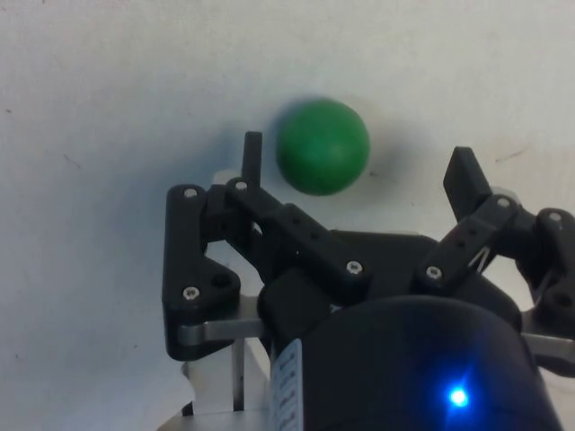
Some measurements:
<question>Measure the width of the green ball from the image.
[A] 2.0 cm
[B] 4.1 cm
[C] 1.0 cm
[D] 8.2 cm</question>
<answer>[B]</answer>
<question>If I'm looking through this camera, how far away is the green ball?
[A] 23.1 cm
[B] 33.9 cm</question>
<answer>[A]</answer>
